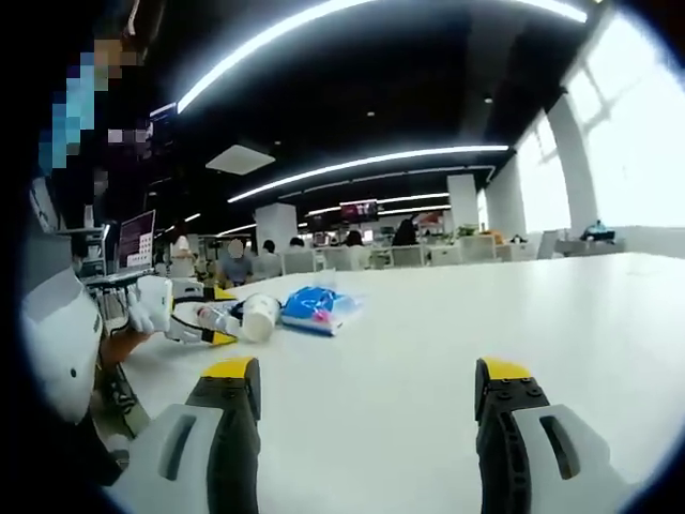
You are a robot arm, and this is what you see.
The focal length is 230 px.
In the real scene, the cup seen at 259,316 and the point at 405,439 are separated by 296 mm, point to point.
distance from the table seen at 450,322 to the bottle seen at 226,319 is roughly 402 mm
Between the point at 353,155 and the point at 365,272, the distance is 3901 mm.
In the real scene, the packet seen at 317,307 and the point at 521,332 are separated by 344 mm, point to point.
